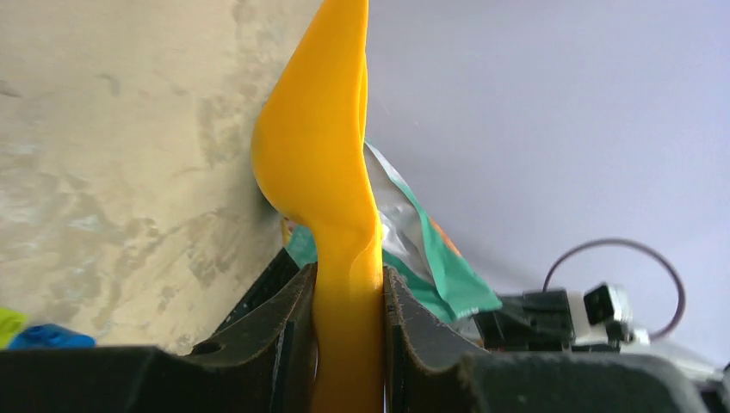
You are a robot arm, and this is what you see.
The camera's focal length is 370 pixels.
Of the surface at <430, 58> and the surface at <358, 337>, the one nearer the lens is the surface at <358, 337>.
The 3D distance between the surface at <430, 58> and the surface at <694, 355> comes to 0.849 meters.
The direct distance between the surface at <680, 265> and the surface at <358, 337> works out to 0.885 meters.
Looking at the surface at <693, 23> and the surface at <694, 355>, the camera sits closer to the surface at <693, 23>.
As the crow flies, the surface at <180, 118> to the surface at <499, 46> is 0.530 meters.
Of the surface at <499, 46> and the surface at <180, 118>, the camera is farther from the surface at <499, 46>.
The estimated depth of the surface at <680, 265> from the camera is 0.734 meters.
